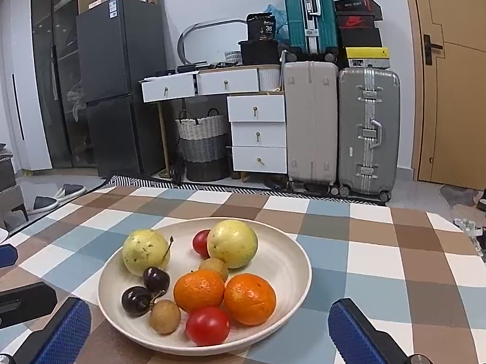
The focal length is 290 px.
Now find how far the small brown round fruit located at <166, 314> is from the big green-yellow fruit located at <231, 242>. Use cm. 10.7 centimetres
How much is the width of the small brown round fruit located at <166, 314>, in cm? 2.8 centimetres
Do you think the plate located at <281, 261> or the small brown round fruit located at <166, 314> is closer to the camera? The small brown round fruit
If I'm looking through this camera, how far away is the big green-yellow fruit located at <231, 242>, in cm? 30.3 centimetres
